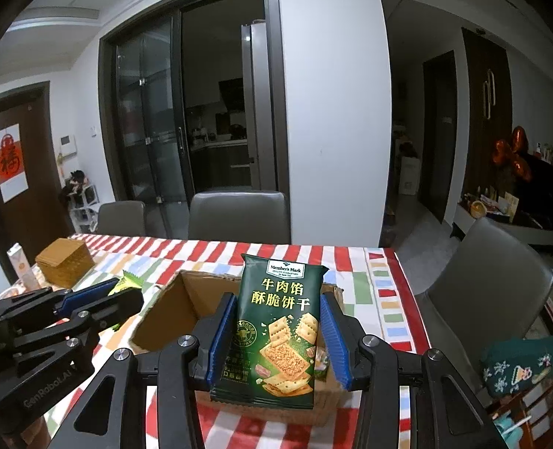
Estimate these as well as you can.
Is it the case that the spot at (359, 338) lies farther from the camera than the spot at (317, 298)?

no

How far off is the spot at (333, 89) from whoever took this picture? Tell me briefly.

Looks like 1.048 meters.

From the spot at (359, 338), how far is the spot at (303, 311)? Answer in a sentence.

I'd say 0.038 meters.

